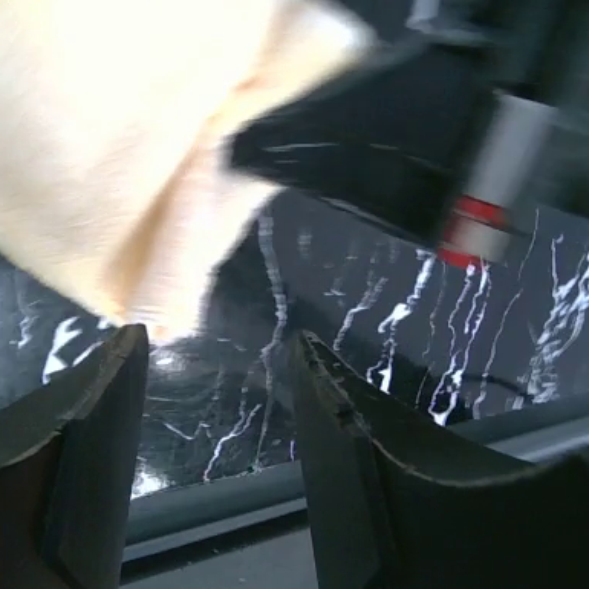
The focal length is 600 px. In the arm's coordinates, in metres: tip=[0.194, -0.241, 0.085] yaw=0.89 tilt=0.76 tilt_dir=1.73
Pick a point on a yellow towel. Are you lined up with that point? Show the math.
Yellow towel: at (45, 66)
Going straight down, the gripper lands at: (120, 278)
Error right in the picture ≈ -0.024 m
Error up in the picture ≈ 0.067 m
Picture right, in the arm's axes = (cos(yaw), sin(yaw)) = (cos(0.89), sin(0.89)) = (0.629, 0.777)
Picture up, in the arm's axes = (-sin(yaw), cos(yaw)) = (-0.777, 0.629)
Move = error right × picture right + error up × picture up = -0.024 × (0.629, 0.777) + 0.067 × (-0.777, 0.629) = (-0.067, 0.023) m
Target = tip + move = (0.194, -0.241) + (-0.067, 0.023) = (0.127, -0.218) m
Distance to move = √((-0.067)² + 0.023²) = 0.071 m
Lined up (within 0.02 m)? 0.071 ≥ 0.02, so no
